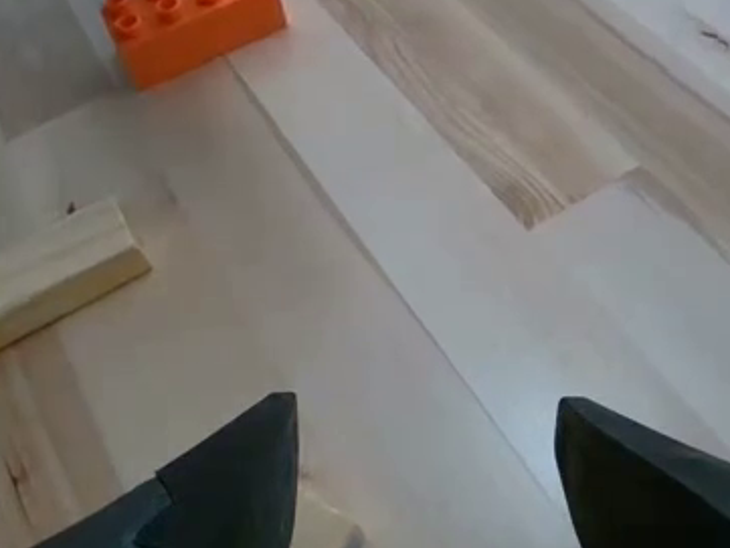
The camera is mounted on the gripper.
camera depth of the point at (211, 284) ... 20.5 cm
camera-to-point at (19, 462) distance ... 18.2 cm
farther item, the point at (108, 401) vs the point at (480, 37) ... the point at (480, 37)
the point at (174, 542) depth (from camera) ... 6.0 cm
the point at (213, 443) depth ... 8.5 cm
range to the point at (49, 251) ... 20.2 cm
